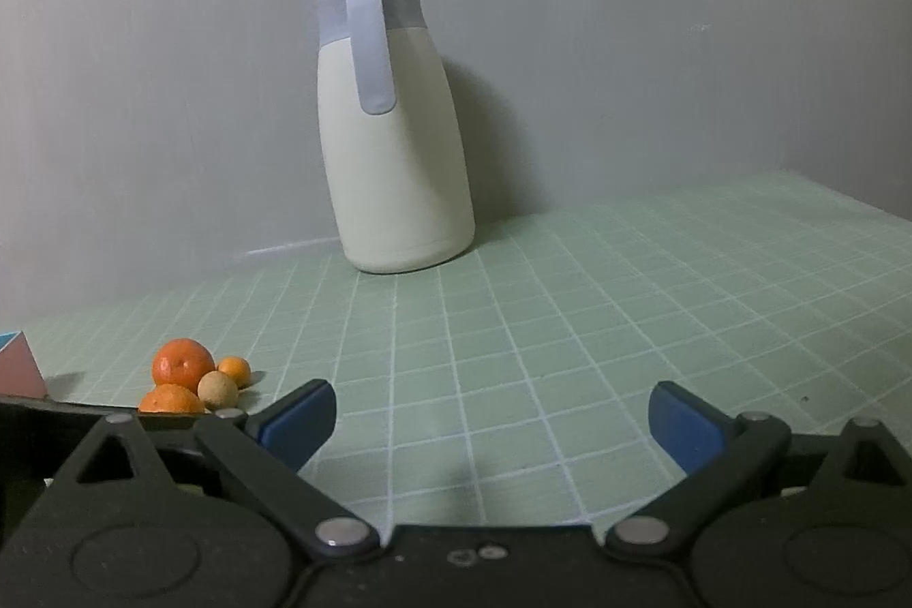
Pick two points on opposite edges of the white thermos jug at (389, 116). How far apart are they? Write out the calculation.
Physical span ≈ 12.4 cm
Endpoints: (319, 129), (453, 106)
Span in the image = sqrt((453 - 319)^2 + (129 - 106)^2) = 136 px
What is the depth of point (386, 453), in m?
0.231
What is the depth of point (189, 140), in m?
0.518
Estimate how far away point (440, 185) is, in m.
0.449
